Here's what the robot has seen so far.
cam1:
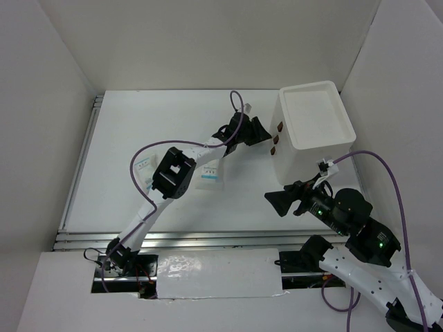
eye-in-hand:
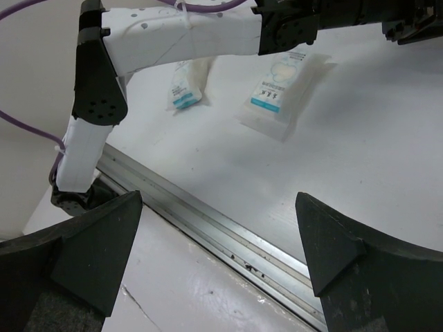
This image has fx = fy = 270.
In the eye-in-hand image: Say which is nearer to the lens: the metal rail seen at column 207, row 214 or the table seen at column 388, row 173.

table

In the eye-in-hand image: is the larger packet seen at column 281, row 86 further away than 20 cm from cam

Yes

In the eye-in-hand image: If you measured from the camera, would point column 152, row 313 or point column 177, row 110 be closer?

point column 152, row 313

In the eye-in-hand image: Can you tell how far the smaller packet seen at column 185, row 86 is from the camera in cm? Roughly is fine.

58

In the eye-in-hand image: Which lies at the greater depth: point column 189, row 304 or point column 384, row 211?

point column 189, row 304

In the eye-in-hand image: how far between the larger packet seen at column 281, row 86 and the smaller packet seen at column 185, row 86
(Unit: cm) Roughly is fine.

22

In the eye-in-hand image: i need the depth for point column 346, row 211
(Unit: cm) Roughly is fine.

37

